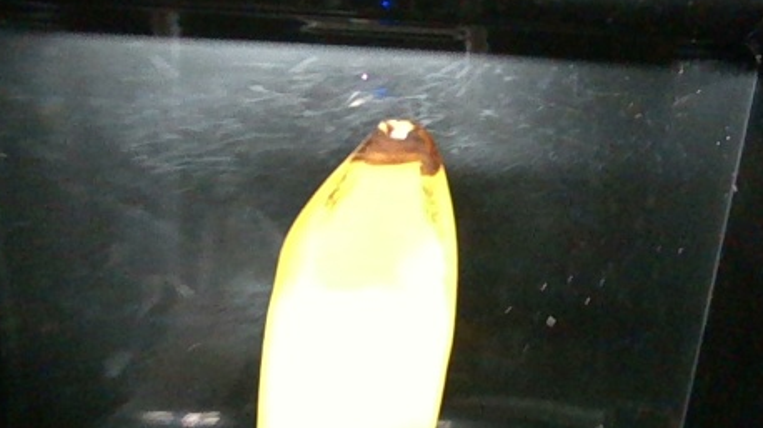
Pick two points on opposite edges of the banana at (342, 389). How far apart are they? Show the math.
Actual size ≈ 3.7 cm
Edges: (261, 379), (439, 401)
Size in the image = √((439 - 261)² + (401 - 379)²) = 179 px
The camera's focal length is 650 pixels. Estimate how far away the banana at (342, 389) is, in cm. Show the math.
Depth = focal length × actual size / size in the image = 650 × 3.7 / 179 = 13.4 cm
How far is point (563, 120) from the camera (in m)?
0.226
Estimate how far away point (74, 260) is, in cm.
23.8
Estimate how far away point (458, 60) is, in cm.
22.1
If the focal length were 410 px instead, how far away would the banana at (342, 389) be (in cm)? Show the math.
Depth = focal length × actual size / size in the image = 410 × 3.7 / 179 = 8.5 cm
